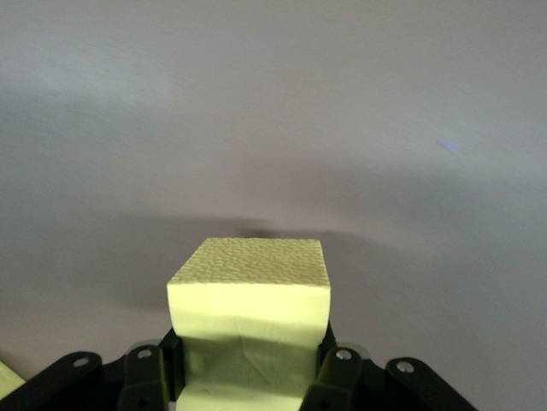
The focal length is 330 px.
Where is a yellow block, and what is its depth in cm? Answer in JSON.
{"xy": [249, 299], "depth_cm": 12.0}
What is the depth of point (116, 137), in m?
0.205
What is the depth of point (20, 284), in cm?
22.2
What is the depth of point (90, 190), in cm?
21.1
